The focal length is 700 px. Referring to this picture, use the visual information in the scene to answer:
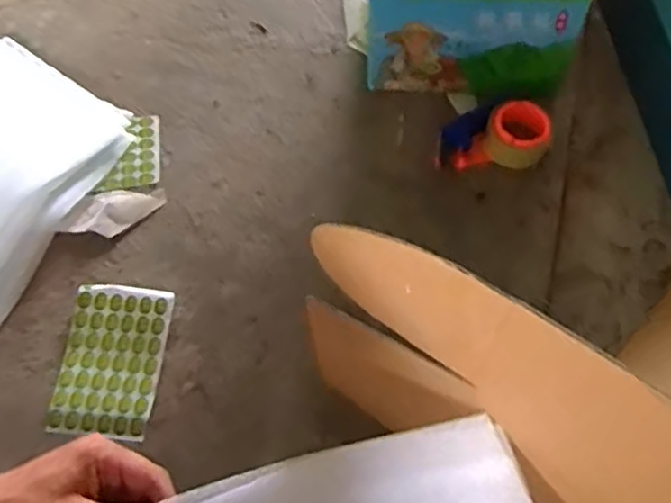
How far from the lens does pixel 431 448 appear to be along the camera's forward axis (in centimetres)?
44.0

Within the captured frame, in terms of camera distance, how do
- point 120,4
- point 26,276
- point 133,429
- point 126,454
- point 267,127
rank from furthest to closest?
point 120,4, point 267,127, point 26,276, point 133,429, point 126,454

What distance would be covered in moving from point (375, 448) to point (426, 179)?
556 millimetres

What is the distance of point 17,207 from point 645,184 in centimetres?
82.3

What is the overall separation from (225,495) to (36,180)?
0.607m

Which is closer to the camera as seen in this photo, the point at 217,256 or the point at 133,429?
the point at 133,429

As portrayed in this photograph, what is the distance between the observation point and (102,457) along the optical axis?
47.9cm

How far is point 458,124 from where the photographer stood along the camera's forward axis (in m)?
0.936

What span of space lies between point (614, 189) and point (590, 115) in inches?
4.60

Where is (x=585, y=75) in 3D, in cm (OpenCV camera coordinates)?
(36.0, -25.4, 100.9)

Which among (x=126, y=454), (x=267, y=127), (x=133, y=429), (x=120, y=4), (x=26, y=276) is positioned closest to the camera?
(x=126, y=454)

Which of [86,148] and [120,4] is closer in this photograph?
[86,148]

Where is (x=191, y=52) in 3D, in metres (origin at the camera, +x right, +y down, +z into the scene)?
(-0.219, -0.303, 1.068)

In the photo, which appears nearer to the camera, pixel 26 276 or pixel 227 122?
pixel 26 276

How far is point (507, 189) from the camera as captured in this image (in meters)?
0.946

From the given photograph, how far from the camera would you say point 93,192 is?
94.6 cm

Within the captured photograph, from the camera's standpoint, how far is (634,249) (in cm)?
89.0

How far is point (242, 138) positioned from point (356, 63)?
209 millimetres

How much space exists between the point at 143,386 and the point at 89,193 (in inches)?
11.04

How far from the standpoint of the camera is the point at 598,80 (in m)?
1.002

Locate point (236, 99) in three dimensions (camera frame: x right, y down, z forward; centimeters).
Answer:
(-14.5, -22.3, 102.7)

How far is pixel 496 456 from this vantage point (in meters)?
0.427

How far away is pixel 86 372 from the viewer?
33.21 inches
